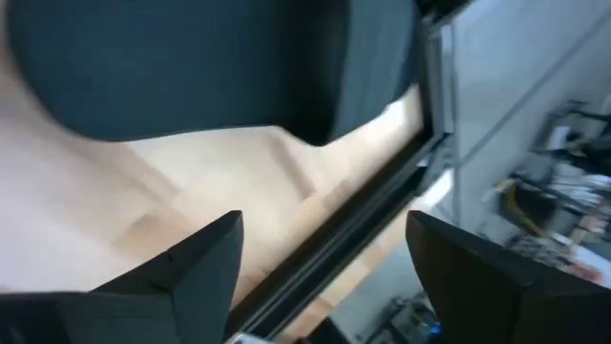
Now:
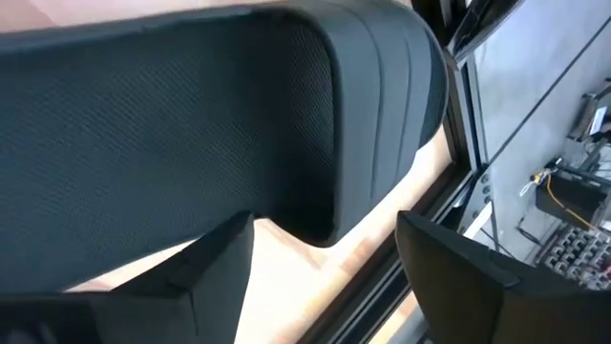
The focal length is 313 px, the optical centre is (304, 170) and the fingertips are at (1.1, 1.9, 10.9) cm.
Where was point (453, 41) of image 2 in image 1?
[429, 16]
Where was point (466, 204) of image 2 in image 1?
[429, 166]
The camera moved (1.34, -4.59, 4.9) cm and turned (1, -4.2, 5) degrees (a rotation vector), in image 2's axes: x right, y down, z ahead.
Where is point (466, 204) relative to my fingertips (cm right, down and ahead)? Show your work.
Match in image 1: (429, 166)
Lens distortion: small
Without the rotation = (429, 166) rotated by (-1, 4.2, -5) degrees = (456, 159)
Parallax in y = 159 - 204 = -45 px
Pixels from centre = 159 - 170 = -11 px
Depth = (focal length * move down - pixels from centre * move ahead) / parallax = (313 * (-4.59) - (-11) * 4.9) / (-45) = (-1436.67 - (-53.9)) / (-45) = -1382.77 / (-45) = 30.7 cm
Right of the camera: about 16.1 cm
Down from the camera: about 3.3 cm
From the fingertips = (right, down, depth) - fingertips = (16.1, 3.3, 30.7) - (1.1, 1.9, 10.9) = (15.0, 1.4, 19.8) cm
Between the fingers? no
